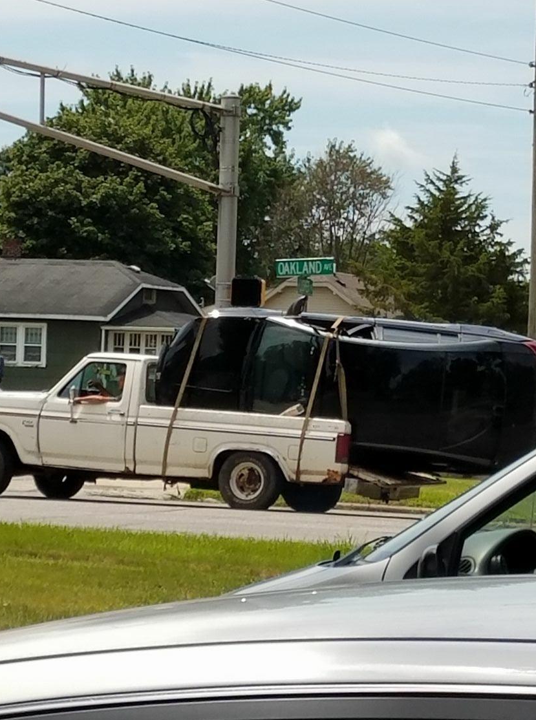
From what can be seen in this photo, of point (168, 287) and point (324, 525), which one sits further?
point (168, 287)

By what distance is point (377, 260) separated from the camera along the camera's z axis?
196 ft

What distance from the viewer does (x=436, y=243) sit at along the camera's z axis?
162 feet

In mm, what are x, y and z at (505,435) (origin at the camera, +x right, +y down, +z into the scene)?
(2960, 940, 18906)

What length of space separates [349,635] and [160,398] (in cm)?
1720

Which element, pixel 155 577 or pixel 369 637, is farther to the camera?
pixel 155 577

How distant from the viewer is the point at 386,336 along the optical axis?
1957 centimetres

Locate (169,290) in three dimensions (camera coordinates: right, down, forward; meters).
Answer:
(-3.17, -2.23, 48.58)

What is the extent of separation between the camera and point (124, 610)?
2.70 m

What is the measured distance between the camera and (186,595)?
403 inches

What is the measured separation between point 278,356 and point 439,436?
2.26 meters

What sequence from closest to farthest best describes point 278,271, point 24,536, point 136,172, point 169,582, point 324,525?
point 169,582, point 24,536, point 324,525, point 278,271, point 136,172

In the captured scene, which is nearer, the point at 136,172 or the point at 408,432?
the point at 408,432

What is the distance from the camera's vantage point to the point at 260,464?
18.6 m

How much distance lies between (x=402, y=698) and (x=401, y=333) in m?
18.0

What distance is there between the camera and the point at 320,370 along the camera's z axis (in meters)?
18.9

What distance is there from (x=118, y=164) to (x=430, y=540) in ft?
193

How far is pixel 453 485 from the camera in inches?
1089

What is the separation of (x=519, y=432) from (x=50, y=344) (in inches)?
1106

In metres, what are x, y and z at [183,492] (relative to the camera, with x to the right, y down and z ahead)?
(-1.26, 1.97, 22.54)

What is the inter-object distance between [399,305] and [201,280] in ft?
54.2

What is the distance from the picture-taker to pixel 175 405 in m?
18.9

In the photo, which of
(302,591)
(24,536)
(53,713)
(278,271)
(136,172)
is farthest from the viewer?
(136,172)
